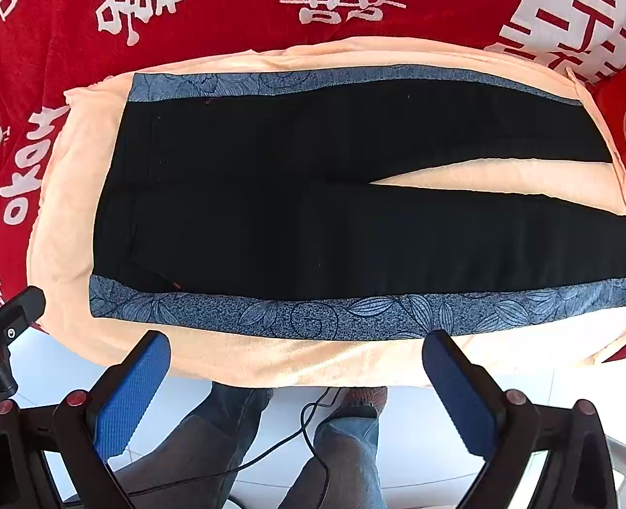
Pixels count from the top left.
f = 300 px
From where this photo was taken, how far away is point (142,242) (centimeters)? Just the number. 32.2
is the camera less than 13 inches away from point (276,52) Nope
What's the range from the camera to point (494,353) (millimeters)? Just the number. 320
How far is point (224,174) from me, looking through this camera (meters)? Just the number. 0.349
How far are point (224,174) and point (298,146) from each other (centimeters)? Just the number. 9.8
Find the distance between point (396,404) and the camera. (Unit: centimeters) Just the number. 78.0
